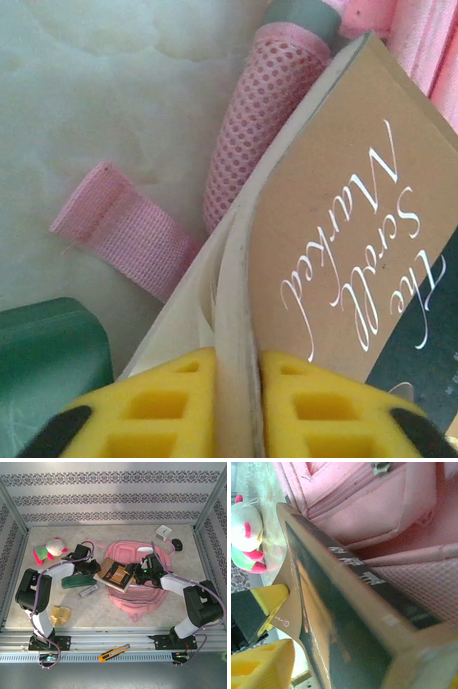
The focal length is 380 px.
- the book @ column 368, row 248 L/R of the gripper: Right.
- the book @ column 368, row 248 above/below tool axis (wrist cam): 0.7 inches up.
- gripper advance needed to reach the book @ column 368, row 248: 1.2 inches.
